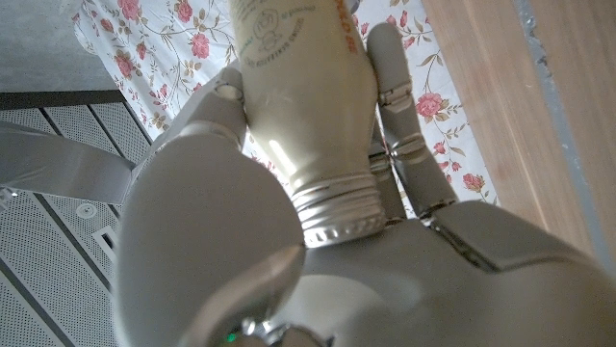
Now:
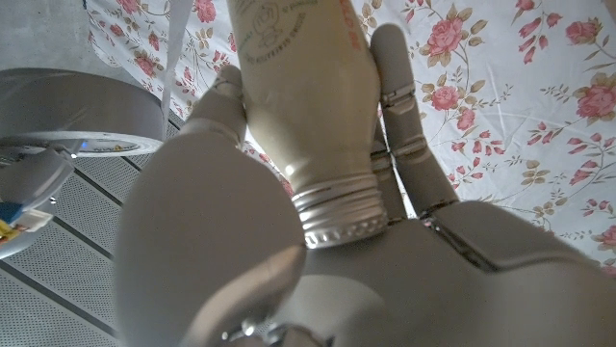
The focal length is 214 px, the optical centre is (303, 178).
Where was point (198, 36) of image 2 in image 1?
[187, 64]
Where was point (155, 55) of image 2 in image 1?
[138, 61]
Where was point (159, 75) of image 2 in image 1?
[135, 79]
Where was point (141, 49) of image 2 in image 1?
[126, 51]
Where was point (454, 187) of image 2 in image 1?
hidden
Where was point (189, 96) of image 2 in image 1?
[158, 109]
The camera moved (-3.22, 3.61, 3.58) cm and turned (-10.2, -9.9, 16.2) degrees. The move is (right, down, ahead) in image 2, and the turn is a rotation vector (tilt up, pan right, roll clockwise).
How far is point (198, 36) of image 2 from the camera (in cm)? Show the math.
Match in image 1: (187, 64)
Lens distortion: small, but non-square pixels can throw off triangulation
Estimated depth ≈ 58.6 cm
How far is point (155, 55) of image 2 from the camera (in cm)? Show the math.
Match in image 1: (138, 61)
Lens distortion: small, but non-square pixels can throw off triangulation
Estimated depth ≈ 66.6 cm
